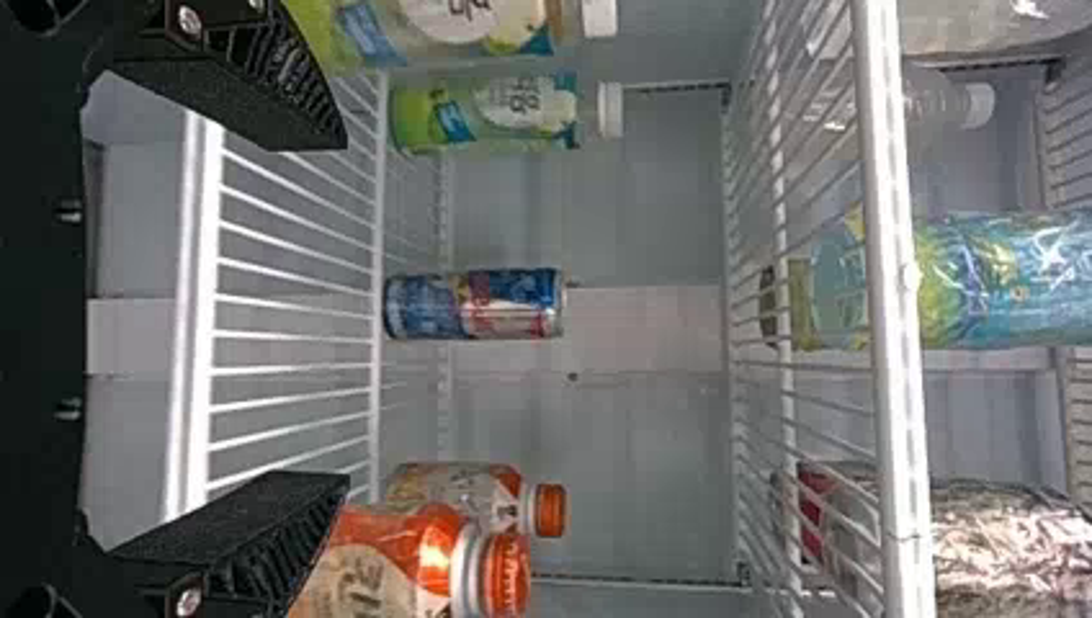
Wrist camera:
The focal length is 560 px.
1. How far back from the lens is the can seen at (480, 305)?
Around 39 cm.
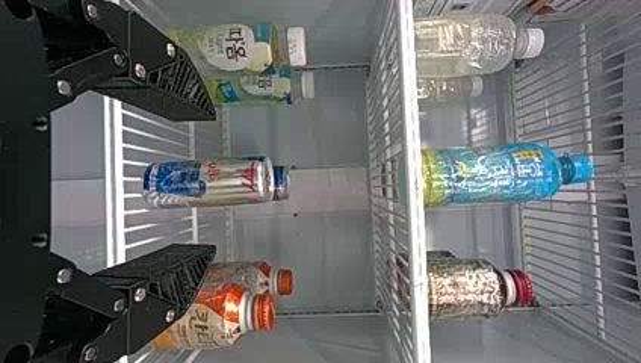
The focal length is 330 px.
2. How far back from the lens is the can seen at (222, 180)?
Around 35 cm.
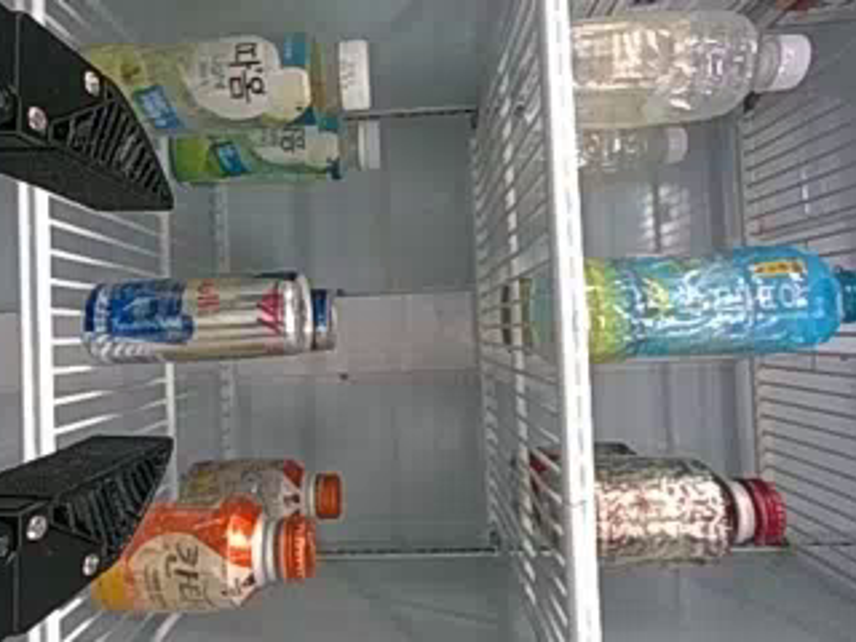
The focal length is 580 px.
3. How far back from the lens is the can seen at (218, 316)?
Around 35 cm.
